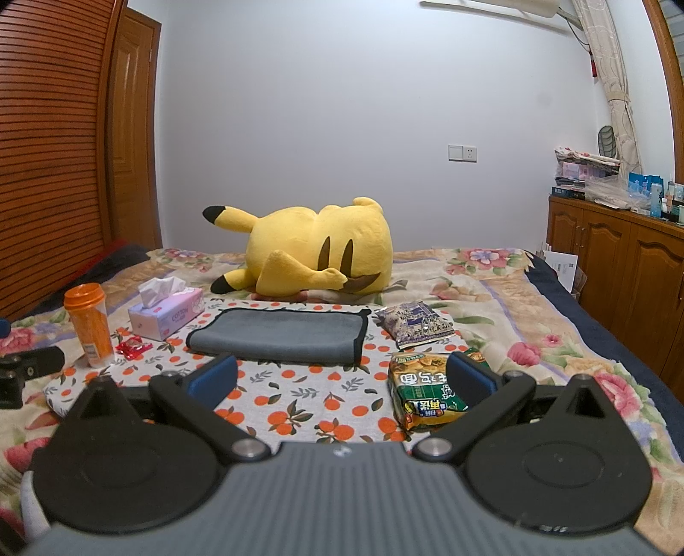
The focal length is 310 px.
Question: The spot at pixel 539,339 is less than 26 cm from camera, true?
[1] Yes [2] No
Answer: [2]

Question: The spot at pixel 270,312 is less than 30 cm from camera, true?
[1] Yes [2] No
Answer: [2]

Question: The spot at pixel 245,329 is less than 120 cm from camera, true?
[1] No [2] Yes
Answer: [2]

